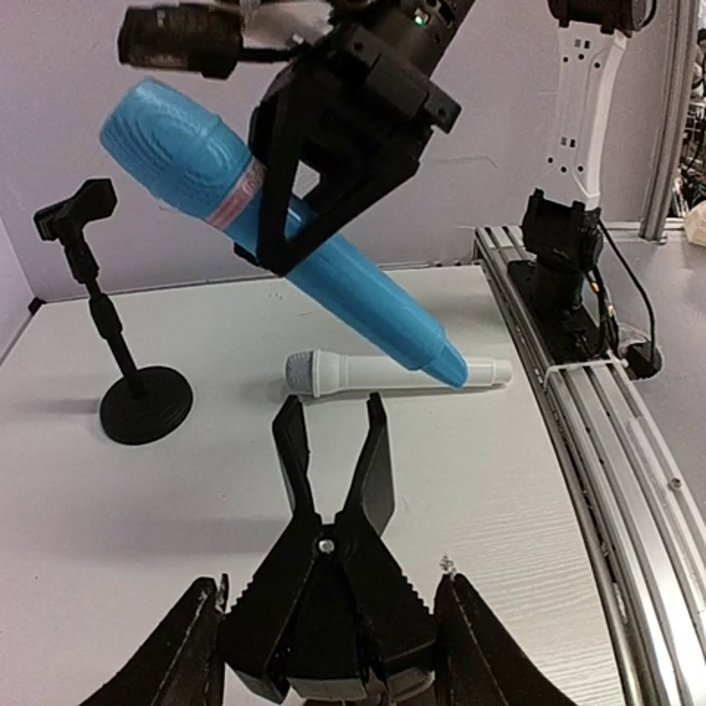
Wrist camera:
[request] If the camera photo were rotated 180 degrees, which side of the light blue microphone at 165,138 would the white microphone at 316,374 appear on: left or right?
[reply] Left.
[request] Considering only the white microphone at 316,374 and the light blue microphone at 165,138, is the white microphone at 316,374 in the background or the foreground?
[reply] The background.
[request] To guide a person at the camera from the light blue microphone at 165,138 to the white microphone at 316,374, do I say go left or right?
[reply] Right.
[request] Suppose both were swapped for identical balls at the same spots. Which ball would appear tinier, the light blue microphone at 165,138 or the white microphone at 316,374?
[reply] The white microphone.
